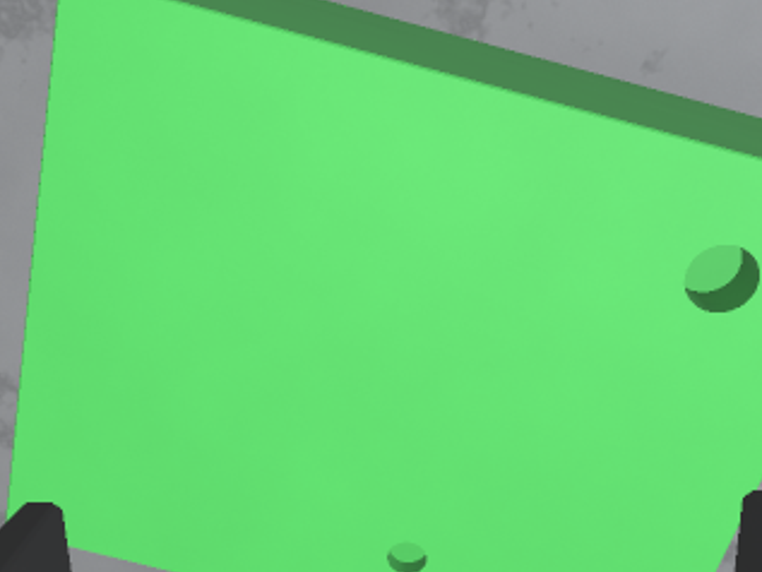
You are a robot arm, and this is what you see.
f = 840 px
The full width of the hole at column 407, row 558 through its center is 9mm.
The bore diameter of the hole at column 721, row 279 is 15mm.
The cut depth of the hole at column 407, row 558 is 4mm.
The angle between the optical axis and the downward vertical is 23°.
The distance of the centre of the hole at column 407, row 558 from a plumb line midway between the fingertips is 55mm.
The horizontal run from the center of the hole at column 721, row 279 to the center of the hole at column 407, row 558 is 96mm.
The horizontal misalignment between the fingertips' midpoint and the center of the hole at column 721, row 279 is 64mm.
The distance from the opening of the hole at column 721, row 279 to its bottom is 11mm.
